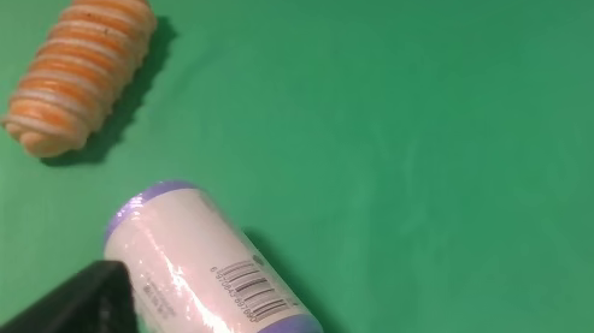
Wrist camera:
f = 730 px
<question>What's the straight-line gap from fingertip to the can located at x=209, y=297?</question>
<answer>235 mm</answer>
